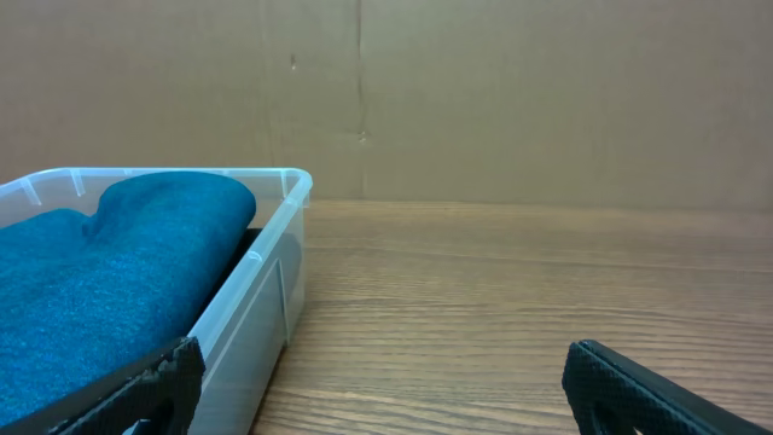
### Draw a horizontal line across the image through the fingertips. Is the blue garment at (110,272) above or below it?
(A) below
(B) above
B

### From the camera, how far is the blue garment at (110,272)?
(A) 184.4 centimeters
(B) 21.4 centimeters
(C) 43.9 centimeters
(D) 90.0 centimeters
B

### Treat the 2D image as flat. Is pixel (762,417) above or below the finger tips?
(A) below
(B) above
A

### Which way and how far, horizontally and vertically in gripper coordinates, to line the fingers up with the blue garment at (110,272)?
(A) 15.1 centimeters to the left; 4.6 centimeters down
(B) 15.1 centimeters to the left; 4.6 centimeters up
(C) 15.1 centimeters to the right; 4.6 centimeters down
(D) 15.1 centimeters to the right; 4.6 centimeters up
A

